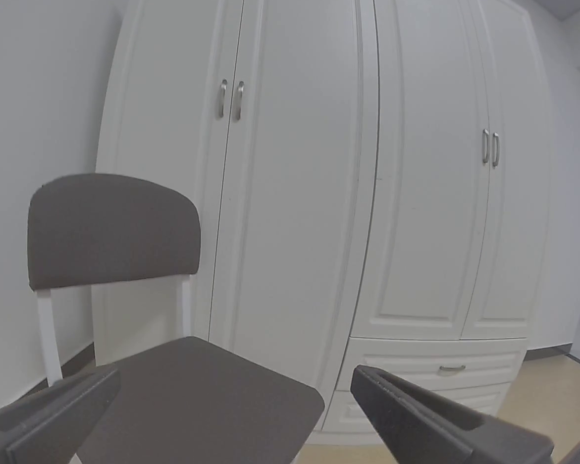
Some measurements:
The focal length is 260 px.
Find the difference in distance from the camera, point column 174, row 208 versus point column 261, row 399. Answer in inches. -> 5.2 in
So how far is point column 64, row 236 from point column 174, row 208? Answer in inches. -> 9.8 in
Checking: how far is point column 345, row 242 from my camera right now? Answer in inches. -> 27.2 in
